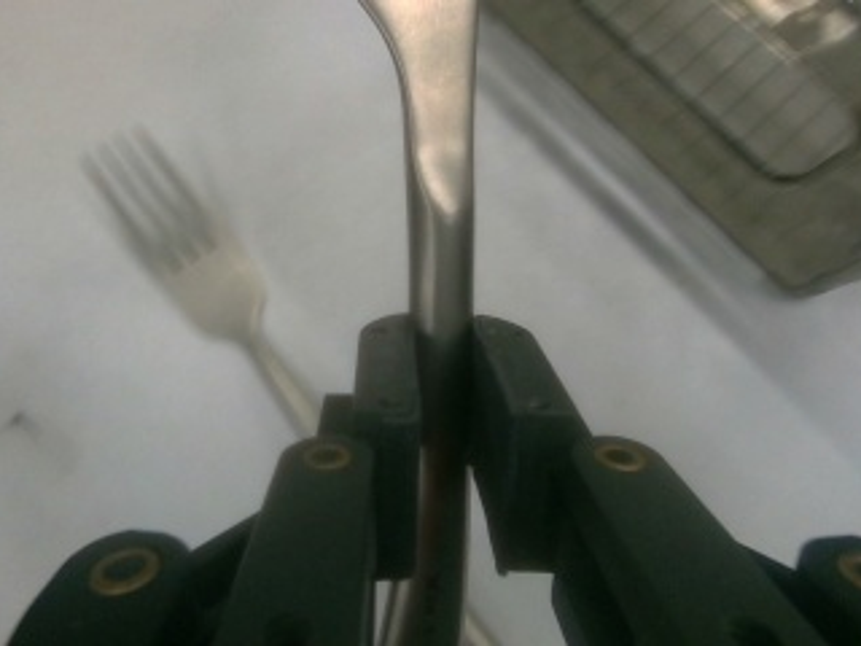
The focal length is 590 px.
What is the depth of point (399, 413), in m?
0.072
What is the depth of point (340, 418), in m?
0.082
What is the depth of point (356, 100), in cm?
19.1
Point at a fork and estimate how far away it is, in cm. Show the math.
Location: (197, 270)
Edge pixels: (178, 307), (249, 259)
Size in pixels = √((249 − 178)² + (307 − 259)²) = 86 px
True size ≈ 2.5 cm
Depth = focal length × true size ÷ size in pixels = 590 × 2.5 ÷ 86 = 17.2 cm
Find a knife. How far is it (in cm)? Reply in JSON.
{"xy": [437, 122], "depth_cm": 8.4}
